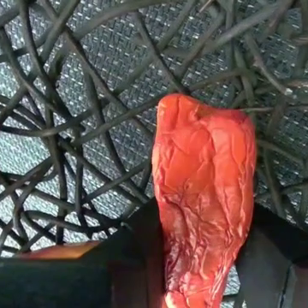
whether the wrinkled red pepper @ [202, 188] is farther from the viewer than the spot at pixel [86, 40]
no
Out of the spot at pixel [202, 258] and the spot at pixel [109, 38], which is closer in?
spot at pixel [202, 258]
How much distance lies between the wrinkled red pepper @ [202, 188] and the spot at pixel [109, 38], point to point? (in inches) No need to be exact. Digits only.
4
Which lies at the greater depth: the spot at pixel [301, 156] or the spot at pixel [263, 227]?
spot at pixel [301, 156]
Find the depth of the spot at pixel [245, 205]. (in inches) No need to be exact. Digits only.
3
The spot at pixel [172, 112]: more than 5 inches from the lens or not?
no
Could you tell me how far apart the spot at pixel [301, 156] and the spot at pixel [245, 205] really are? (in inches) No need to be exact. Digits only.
3
